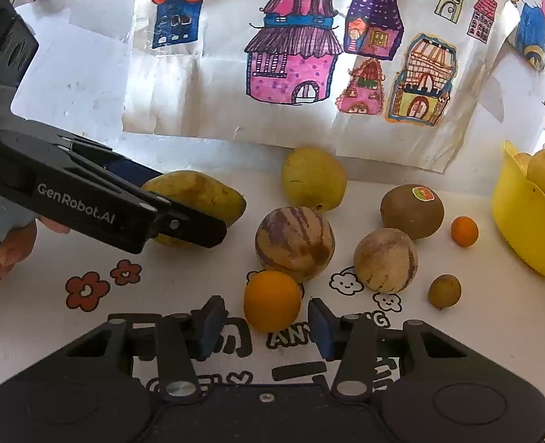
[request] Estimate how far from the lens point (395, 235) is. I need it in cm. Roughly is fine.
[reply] 19
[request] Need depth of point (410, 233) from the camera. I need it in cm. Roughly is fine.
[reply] 24
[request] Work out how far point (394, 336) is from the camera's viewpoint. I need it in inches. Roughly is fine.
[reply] 3
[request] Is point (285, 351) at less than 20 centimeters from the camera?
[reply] yes
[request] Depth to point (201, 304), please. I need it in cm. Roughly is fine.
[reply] 17
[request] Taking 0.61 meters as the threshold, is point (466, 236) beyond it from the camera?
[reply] no
